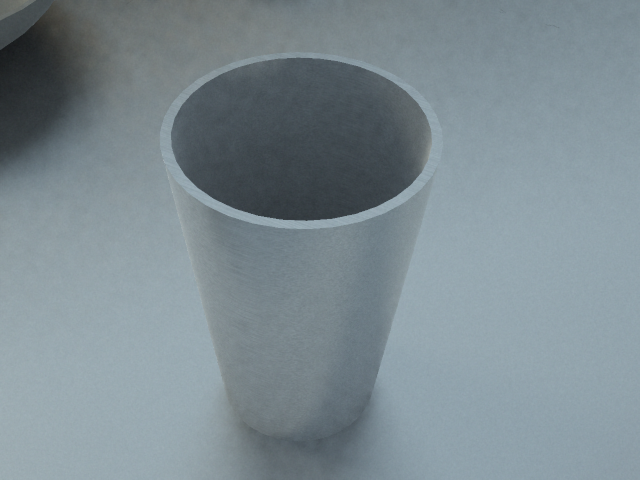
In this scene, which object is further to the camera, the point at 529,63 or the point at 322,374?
the point at 529,63

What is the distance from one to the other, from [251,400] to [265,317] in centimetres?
5.3

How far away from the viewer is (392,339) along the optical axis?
1.124 ft

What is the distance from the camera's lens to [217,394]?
12.71 inches

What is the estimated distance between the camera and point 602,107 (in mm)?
451

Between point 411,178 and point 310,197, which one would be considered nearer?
point 411,178

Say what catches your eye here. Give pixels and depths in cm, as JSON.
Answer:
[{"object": "cup", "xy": [298, 277], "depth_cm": 23.7}]

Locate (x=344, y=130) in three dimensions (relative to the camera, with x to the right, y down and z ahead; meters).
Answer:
(0.008, -0.035, 0.288)

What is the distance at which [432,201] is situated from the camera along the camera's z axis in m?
0.398

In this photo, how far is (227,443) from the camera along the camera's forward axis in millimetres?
309

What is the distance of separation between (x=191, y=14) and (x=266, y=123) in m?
0.240

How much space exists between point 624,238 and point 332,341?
17.7 centimetres

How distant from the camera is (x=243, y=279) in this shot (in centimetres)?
24.3

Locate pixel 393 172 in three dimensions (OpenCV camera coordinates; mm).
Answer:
(23, -21, 281)

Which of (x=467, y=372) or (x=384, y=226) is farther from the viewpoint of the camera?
(x=467, y=372)

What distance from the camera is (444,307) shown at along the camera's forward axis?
0.355 metres

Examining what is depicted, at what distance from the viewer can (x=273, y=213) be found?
31.0 centimetres

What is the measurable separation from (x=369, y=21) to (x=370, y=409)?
25.8 centimetres
